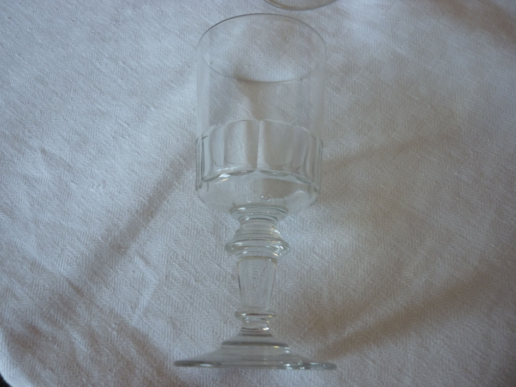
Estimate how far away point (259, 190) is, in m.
0.186
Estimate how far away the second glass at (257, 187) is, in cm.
21.8
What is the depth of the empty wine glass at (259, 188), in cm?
21.8
